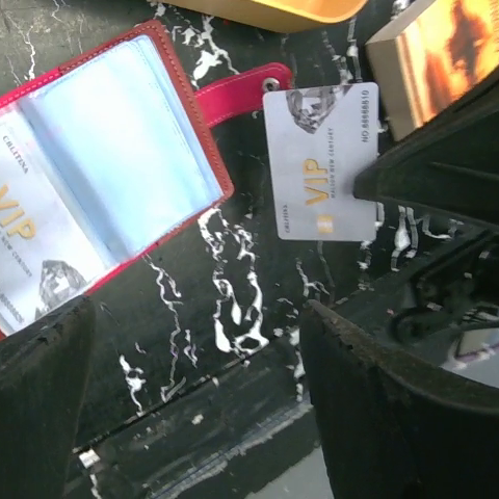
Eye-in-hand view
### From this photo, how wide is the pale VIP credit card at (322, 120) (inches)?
about 2.0 inches

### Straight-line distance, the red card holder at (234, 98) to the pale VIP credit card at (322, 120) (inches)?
about 2.2 inches

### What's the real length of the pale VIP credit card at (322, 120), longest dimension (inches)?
about 3.2 inches

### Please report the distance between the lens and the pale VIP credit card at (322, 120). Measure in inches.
about 8.6 inches

